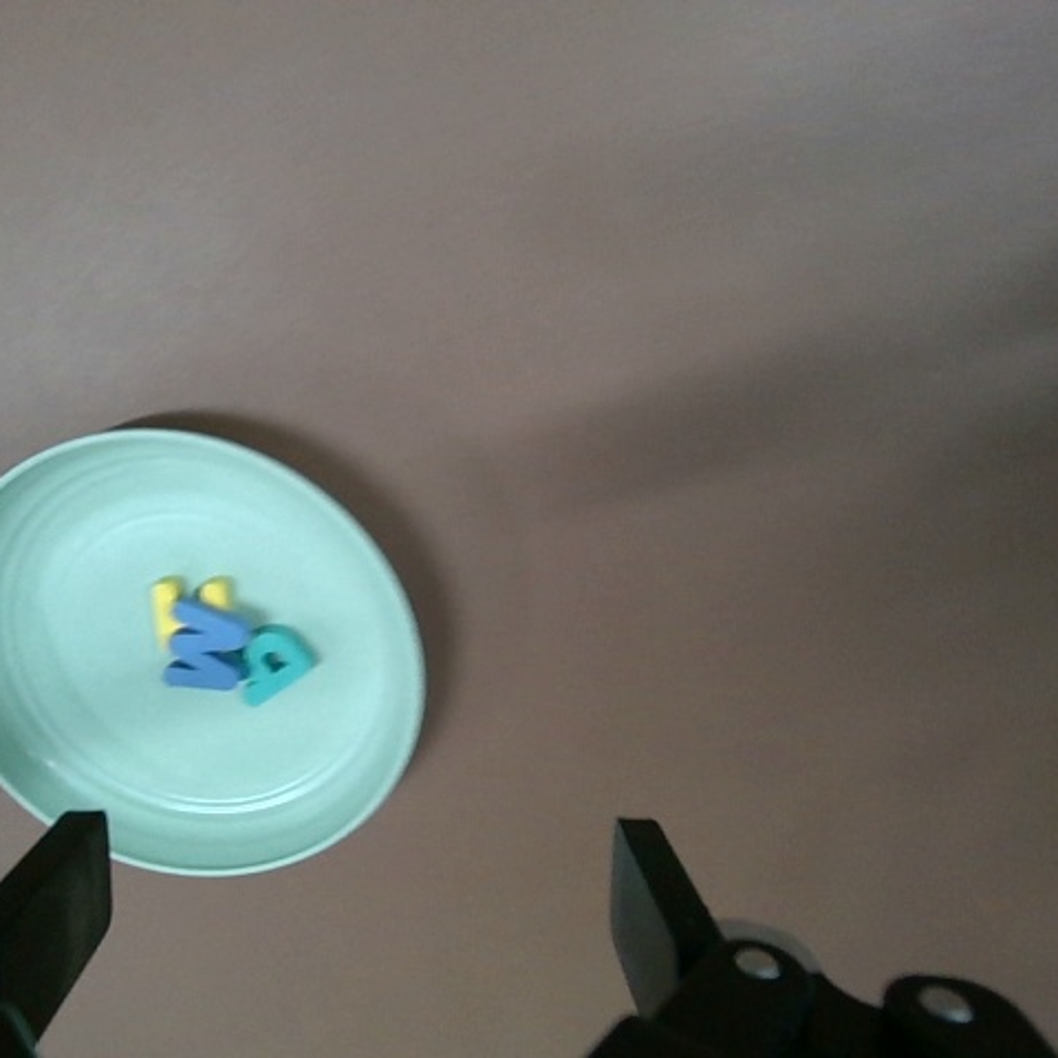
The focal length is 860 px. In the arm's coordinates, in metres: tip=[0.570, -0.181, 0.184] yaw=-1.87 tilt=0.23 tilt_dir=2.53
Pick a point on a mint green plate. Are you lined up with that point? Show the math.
Mint green plate: pixel (212, 783)
Where the gripper would land: (423, 551)
Error right in the picture ≈ -0.096 m
Error up in the picture ≈ -0.108 m
Picture right, in the arm's axes = (cos(yaw), sin(yaw)) = (cos(-1.87), sin(-1.87)) = (-0.295, -0.956)
Picture up, in the arm's axes = (-sin(yaw), cos(yaw)) = (0.956, -0.295)
Move = error right × picture right + error up × picture up = -0.096 × (-0.295, -0.956) + (-0.108) × (0.956, -0.295) = (-0.075, 0.124) m
New position = tip + move = (0.570, -0.181) + (-0.075, 0.124) = (0.495, -0.057) m
Length of the move = √((-0.075)² + 0.124²) = 0.145 m
Lined up (within 0.02 m)? 0.145 ≥ 0.02, so no
